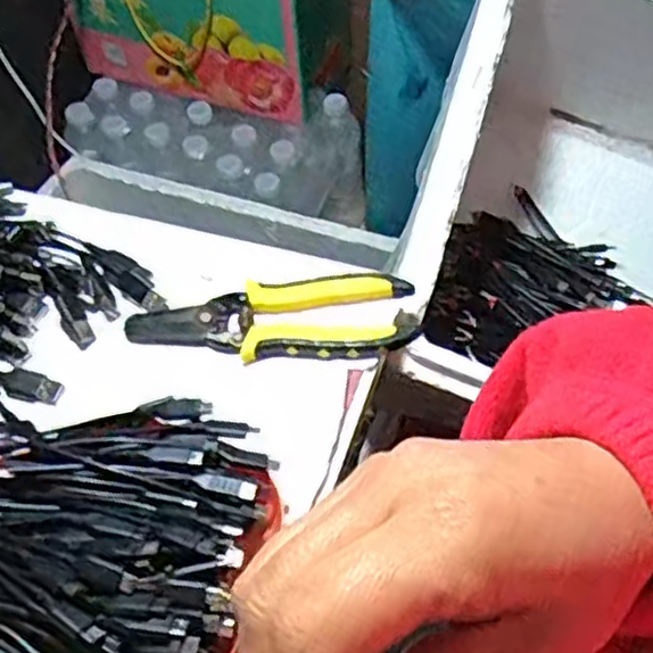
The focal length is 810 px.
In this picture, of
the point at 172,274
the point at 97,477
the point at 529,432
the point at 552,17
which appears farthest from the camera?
the point at 552,17

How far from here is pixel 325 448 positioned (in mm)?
438

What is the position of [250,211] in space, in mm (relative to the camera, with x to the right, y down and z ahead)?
(-87, -135, 951)

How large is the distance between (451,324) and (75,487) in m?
0.308

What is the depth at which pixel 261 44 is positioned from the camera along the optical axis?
943 mm

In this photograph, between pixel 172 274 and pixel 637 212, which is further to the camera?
pixel 637 212

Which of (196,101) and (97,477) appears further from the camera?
(196,101)

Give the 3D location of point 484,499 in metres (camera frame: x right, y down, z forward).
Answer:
(0.036, 0.040, 0.187)

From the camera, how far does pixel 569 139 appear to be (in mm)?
764

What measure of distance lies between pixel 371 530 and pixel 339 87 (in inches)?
37.76

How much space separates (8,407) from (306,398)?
0.167m

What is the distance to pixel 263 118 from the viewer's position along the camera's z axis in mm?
1041

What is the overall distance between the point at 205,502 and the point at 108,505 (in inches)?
1.69

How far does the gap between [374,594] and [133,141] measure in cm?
95.6

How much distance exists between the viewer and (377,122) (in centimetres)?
86.0

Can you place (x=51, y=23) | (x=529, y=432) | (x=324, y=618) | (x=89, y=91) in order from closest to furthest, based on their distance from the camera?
1. (x=324, y=618)
2. (x=529, y=432)
3. (x=51, y=23)
4. (x=89, y=91)

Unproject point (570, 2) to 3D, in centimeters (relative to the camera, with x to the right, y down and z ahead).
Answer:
(19.0, -25.2, 61.1)

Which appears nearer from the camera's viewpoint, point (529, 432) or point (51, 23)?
point (529, 432)

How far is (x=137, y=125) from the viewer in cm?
105.8

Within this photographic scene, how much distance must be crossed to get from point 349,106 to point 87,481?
782mm

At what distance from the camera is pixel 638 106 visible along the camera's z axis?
0.704m

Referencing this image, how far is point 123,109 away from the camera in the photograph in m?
1.072

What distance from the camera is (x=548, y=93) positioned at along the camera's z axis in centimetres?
73.3
